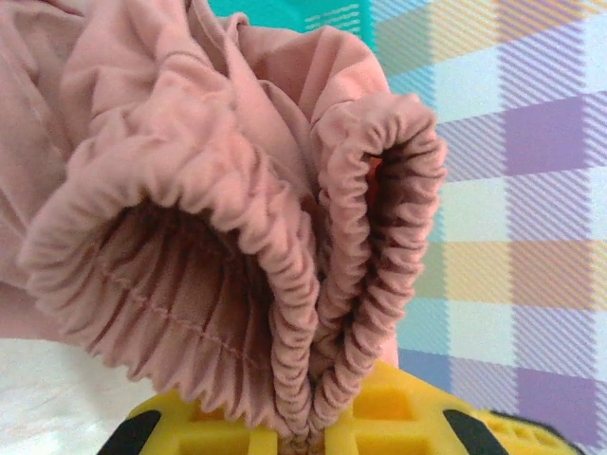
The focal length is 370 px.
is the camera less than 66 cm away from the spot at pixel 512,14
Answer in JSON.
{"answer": true}
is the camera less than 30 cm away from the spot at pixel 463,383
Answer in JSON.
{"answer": false}
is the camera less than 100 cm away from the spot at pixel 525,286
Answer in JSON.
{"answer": true}
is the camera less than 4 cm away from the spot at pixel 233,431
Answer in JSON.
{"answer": false}
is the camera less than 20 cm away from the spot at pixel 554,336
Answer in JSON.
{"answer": false}
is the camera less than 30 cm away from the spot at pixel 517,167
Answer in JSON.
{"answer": false}
